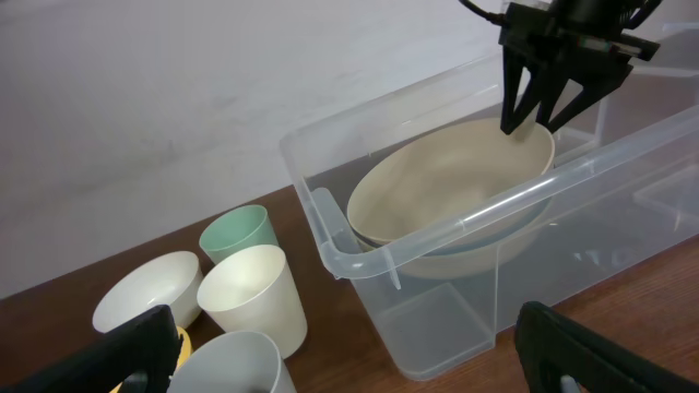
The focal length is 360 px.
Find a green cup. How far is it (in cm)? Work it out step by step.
Pixel: (244, 223)
Edges: (199, 244), (270, 222)
Span in pixels = sqrt((270 - 199)**2 + (244 - 222)**2) = 74 px
True span ~ 8.1 cm
Distance = focal length * true span / span in pixels = 360 * 8.1 / 74 = 39.4 cm
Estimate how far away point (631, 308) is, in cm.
26.0
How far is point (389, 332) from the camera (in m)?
0.23
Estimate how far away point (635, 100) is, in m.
0.38
